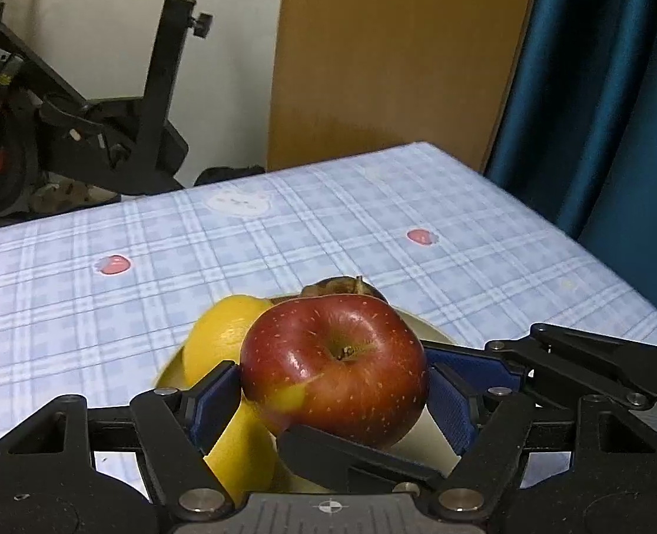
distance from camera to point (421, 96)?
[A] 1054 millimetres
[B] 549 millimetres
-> B
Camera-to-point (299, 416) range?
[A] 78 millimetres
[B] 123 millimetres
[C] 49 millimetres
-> B
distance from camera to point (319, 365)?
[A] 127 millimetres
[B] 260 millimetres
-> A
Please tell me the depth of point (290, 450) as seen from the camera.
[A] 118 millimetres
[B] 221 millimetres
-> A
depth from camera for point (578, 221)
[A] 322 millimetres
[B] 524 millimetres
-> B
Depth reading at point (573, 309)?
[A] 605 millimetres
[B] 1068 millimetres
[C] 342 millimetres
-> C
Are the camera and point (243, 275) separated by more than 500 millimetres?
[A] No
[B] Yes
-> A
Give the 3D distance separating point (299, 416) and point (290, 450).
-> 11 millimetres.
